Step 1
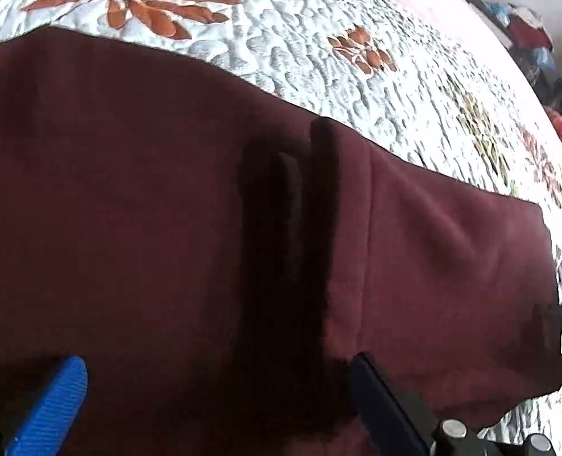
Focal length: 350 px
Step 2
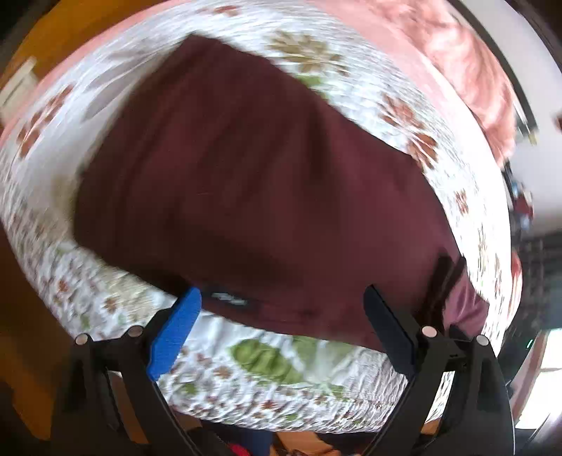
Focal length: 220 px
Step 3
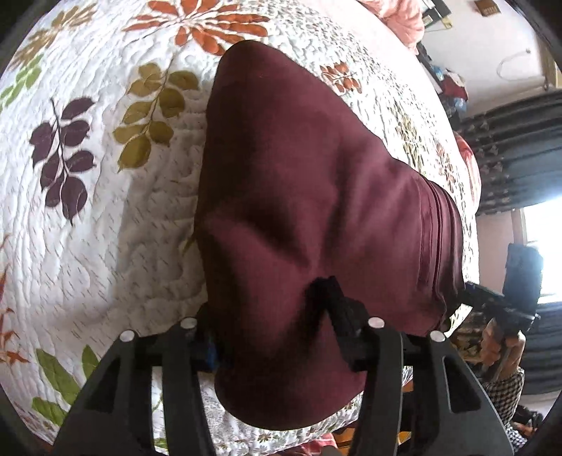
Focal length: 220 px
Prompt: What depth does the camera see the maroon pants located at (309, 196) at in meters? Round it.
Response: 0.11 m

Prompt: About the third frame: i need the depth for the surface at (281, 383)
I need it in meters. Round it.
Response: 0.08 m

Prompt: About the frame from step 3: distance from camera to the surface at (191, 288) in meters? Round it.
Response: 0.12 m

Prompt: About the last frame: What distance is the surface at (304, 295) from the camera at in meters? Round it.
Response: 0.10 m

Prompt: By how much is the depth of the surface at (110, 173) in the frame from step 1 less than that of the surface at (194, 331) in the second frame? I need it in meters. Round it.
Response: 0.02 m

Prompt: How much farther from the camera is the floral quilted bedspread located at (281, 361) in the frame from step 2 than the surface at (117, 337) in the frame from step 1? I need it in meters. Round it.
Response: 0.06 m

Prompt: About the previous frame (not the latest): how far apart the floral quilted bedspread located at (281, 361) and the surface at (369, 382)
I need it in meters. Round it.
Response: 0.13 m

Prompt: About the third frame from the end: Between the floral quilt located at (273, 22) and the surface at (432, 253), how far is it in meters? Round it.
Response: 0.23 m

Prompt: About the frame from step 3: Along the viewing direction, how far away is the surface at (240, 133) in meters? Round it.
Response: 0.10 m

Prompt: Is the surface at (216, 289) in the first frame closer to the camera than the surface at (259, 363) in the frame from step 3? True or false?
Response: false

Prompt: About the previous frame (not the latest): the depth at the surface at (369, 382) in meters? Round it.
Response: 0.19 m

